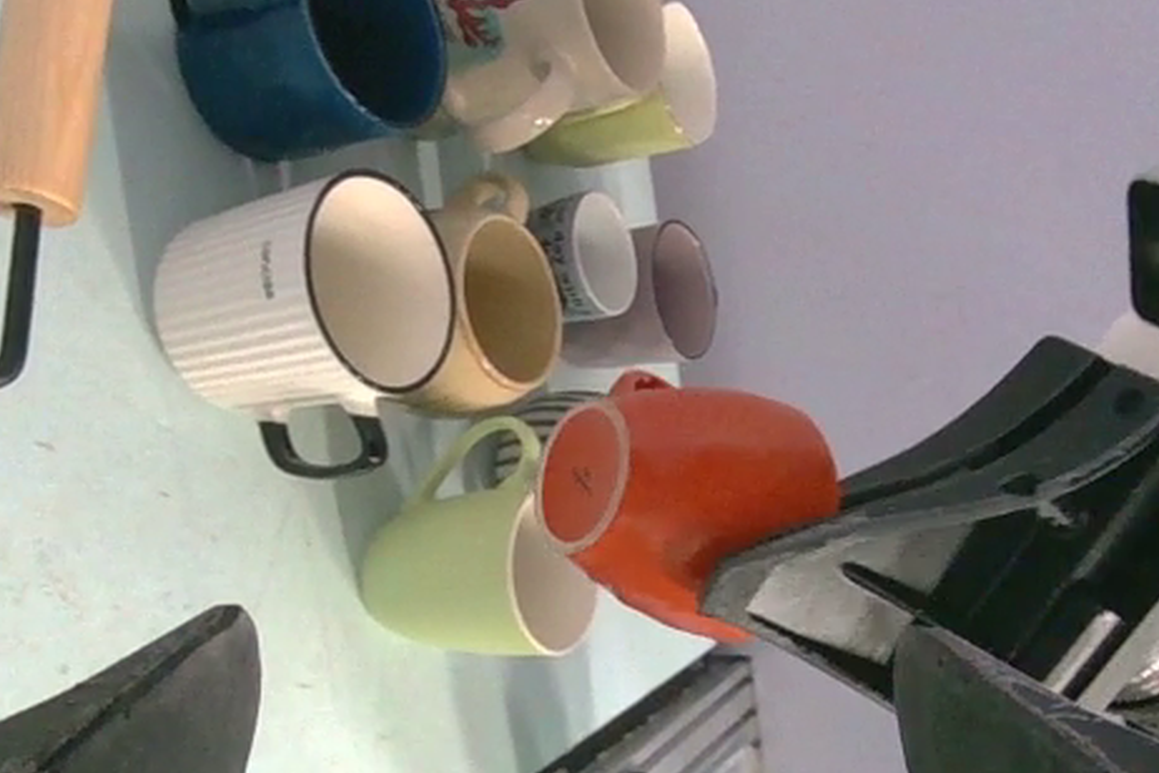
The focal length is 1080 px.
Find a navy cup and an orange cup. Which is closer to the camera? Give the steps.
Navy cup: pixel (307, 26), depth ~ 41.9 cm
Orange cup: pixel (683, 468), depth ~ 24.6 cm
Compare the depths: 24.6 < 41.9
Closer to the camera: orange cup
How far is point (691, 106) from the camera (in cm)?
64.7
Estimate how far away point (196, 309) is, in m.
0.427
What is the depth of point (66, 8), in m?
0.203
